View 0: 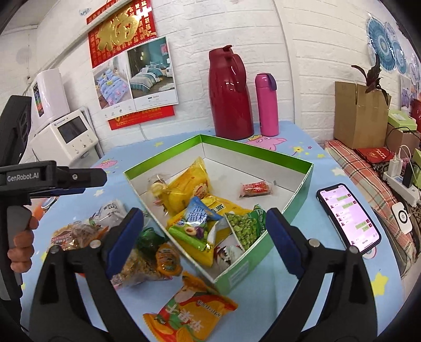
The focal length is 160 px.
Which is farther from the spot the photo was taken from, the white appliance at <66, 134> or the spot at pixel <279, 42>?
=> the white appliance at <66, 134>
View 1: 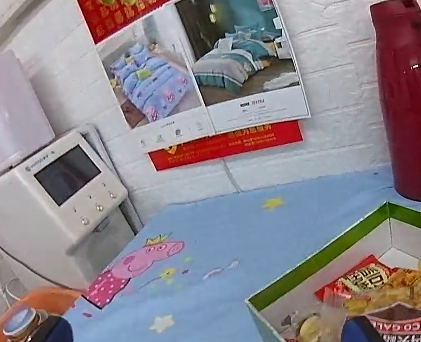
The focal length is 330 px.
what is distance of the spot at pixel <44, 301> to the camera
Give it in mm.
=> around 749 millimetres
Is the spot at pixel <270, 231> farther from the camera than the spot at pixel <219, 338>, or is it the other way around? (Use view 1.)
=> the spot at pixel <270, 231>
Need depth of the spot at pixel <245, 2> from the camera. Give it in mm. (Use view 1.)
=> around 515 millimetres
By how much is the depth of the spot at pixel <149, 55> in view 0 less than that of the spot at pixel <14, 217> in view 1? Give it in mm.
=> 221 millimetres
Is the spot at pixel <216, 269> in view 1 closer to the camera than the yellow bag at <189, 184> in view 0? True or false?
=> false
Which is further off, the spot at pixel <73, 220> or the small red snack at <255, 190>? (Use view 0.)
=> the spot at pixel <73, 220>
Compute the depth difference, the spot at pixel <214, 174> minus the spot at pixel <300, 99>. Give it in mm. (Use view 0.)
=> around -149 millimetres
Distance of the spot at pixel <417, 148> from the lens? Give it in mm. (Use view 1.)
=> around 409 millimetres
